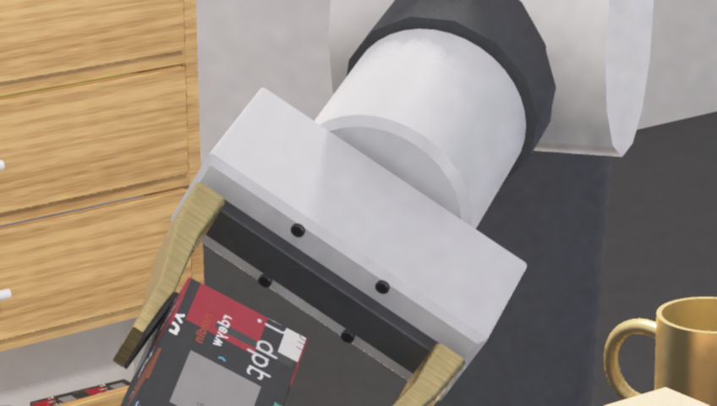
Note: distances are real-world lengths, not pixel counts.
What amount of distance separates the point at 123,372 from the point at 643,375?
86.5 cm

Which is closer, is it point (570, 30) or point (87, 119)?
point (570, 30)

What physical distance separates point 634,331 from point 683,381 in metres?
0.055

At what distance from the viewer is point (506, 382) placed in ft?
3.594

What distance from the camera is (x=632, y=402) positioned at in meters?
1.418

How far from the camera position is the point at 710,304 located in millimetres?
1531

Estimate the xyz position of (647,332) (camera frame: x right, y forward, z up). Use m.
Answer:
(0.183, 1.518, -0.082)

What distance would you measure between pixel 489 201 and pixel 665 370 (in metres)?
0.655

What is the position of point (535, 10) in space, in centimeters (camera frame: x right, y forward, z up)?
(6.7, 90.0, 7.2)

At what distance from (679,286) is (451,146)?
10.107 feet

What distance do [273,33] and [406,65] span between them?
131.76 inches

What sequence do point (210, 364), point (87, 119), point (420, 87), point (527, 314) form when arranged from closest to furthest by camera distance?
point (210, 364) → point (420, 87) → point (527, 314) → point (87, 119)

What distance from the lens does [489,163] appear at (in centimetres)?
85.2

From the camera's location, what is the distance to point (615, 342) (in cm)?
153.0

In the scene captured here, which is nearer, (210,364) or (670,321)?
(210,364)

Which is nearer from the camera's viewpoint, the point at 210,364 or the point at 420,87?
the point at 210,364

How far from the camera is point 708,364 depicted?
1.474 metres

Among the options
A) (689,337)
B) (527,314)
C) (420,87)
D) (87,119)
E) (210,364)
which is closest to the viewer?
(210,364)

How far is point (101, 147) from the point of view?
274.8cm

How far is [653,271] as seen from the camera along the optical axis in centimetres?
394.3

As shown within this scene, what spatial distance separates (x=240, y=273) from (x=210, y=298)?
10.518 ft

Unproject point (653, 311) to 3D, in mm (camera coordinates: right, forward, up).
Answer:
(463, 3753, -171)

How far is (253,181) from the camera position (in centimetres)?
79.8
